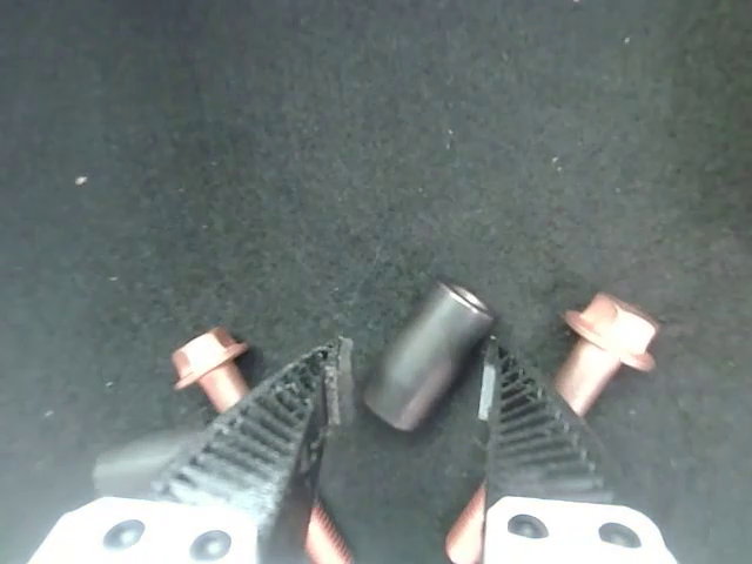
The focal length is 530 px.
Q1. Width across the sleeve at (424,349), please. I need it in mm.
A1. 17

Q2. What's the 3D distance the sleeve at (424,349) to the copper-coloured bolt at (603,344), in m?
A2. 0.038

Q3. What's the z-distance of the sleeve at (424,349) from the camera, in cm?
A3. 12.4

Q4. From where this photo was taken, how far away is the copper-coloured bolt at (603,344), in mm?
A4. 112

